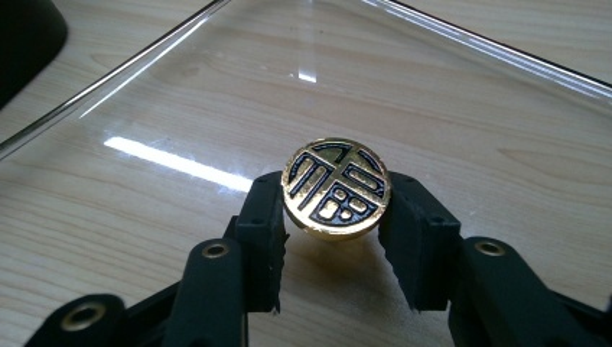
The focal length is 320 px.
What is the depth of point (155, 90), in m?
0.16
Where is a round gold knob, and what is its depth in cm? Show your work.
Position in the image: (335, 187)
Edges: (285, 168), (387, 207)
Apparent size = √((387 − 285)² + (207 − 168)²) = 109 px
Real size ≈ 3.0 cm
Distance from the camera = focal length × real size ÷ apparent size = 320 × 3.0 ÷ 109 = 8.8 cm
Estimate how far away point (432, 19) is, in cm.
18.6
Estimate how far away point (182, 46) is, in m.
0.18
